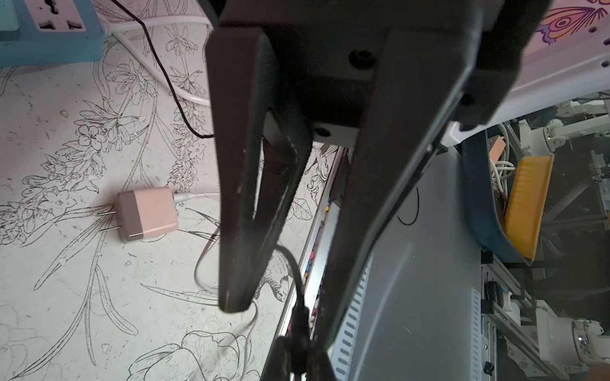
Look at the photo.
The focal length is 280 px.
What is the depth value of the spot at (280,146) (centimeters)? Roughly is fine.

12

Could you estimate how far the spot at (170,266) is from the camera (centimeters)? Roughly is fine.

28

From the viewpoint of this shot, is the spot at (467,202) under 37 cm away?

No.

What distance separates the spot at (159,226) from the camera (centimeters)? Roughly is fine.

25

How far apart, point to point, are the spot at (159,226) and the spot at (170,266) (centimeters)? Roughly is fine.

5

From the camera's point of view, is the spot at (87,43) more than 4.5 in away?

Yes.

